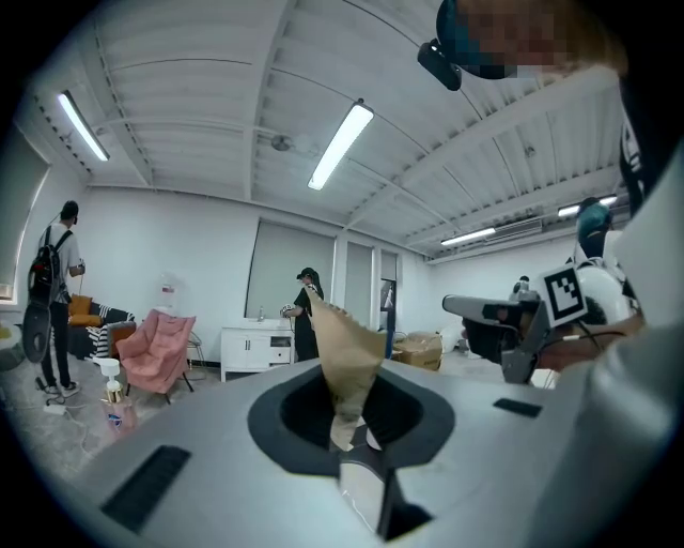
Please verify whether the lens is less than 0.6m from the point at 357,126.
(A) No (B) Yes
A
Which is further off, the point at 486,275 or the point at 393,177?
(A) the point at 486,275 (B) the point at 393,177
A
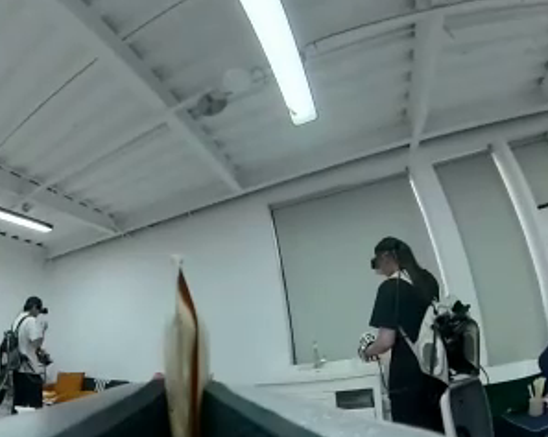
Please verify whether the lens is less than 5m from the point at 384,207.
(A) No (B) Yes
B
